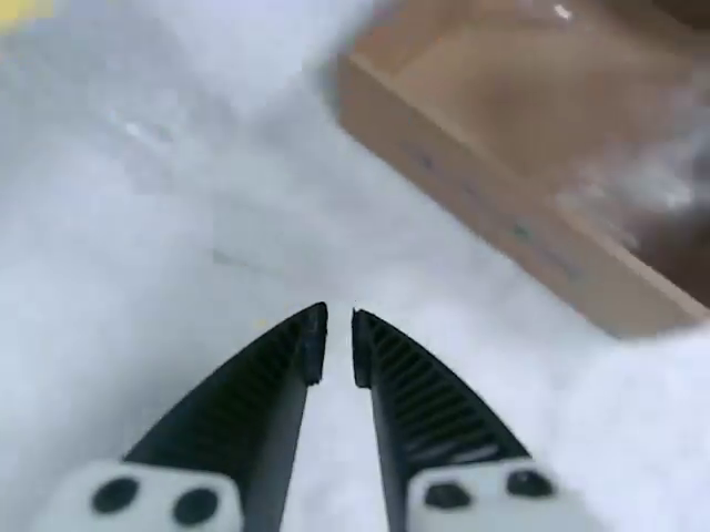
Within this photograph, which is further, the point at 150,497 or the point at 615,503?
the point at 615,503

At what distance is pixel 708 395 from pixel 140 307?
0.779 ft

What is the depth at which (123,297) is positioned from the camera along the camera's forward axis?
8.68 inches

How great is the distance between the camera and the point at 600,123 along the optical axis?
23.9cm

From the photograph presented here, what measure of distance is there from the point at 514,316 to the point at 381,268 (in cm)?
6.0

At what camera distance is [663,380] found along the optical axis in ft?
0.669

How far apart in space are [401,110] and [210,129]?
0.353 feet

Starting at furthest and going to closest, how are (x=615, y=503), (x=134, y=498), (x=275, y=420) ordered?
(x=615, y=503) → (x=275, y=420) → (x=134, y=498)

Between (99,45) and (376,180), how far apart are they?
0.166 metres

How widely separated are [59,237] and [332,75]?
5.96 inches

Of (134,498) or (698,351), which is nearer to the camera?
(134,498)

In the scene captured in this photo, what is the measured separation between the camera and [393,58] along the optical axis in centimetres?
23.4

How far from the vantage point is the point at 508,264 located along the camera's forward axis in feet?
0.722

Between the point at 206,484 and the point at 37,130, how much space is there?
0.789 feet

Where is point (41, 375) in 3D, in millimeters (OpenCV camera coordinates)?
(-128, 48, 210)

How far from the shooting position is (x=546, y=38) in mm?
255

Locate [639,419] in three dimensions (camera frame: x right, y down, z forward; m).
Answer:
(0.115, 0.064, 0.199)

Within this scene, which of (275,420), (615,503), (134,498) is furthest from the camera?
(615,503)

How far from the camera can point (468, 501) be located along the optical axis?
0.075 meters

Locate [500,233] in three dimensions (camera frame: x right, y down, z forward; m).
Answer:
(0.062, -0.010, 0.207)

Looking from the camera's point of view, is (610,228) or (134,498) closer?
(134,498)

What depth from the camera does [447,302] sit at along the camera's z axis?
0.216m

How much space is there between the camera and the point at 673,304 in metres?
0.157
